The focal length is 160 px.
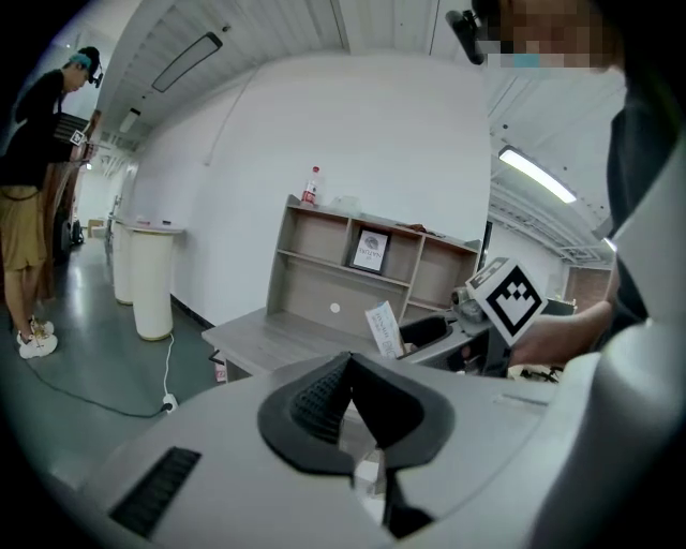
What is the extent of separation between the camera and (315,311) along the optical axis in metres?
0.853

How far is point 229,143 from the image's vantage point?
0.914 metres

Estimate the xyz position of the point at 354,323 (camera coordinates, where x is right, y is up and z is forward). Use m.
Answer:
(0.047, -0.257, 0.818)

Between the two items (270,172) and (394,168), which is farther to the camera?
(270,172)

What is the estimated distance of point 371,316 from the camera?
6.99 inches

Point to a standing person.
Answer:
(33, 193)

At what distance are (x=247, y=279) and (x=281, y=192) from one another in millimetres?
577

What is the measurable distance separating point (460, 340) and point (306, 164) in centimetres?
102.7

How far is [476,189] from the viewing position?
2.144ft

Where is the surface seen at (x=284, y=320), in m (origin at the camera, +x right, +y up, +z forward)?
(-0.310, -0.237, 0.781)

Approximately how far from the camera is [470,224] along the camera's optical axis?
0.679 m

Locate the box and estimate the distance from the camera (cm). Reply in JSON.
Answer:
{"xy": [384, 330], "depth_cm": 17.2}

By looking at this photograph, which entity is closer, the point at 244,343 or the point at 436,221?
the point at 244,343

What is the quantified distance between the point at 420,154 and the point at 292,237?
0.813 metres

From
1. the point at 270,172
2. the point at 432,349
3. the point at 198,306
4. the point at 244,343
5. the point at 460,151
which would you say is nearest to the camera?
the point at 432,349

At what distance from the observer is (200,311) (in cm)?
106.8

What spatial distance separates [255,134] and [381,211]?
1.090 metres

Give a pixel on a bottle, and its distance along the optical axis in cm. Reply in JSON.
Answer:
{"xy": [312, 186], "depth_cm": 73.3}

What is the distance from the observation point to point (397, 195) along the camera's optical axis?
73.7 cm

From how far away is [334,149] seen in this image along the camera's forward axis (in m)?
0.774
